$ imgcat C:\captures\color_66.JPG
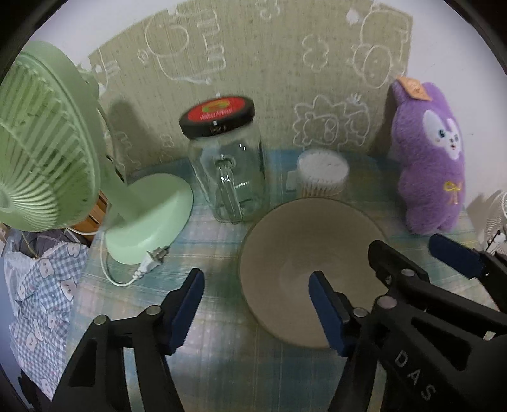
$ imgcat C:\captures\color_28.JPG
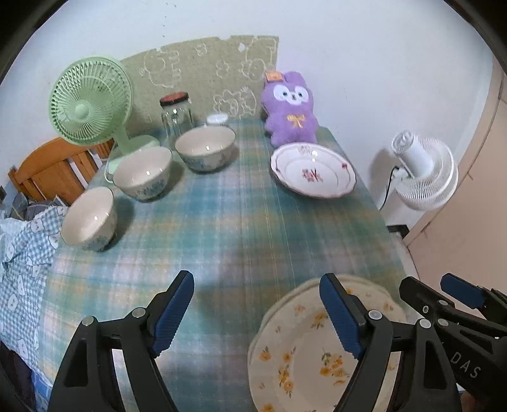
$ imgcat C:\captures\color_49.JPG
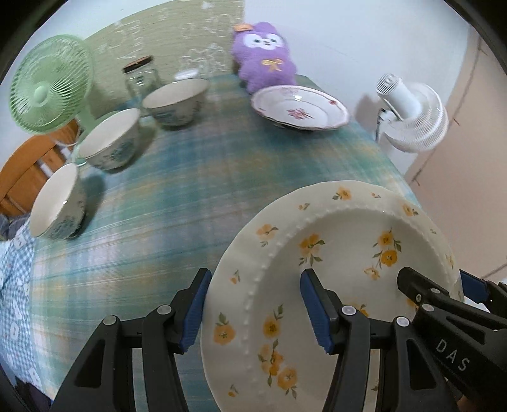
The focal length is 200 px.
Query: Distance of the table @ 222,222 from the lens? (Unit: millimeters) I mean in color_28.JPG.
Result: ~316mm
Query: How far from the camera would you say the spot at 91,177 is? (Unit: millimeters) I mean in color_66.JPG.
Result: ~110mm
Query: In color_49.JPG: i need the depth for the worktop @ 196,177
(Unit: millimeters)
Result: ~247mm
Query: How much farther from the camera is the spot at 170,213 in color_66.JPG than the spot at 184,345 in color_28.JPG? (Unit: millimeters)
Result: 54mm
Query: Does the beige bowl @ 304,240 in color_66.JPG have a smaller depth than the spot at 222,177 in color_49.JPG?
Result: Yep
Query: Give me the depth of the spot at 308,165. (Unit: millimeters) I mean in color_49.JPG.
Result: ~254mm
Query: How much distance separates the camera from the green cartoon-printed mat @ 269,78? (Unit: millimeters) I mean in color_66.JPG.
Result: ~210mm
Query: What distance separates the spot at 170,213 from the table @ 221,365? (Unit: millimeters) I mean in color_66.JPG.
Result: ~200mm
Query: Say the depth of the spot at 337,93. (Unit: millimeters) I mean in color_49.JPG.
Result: ~533mm
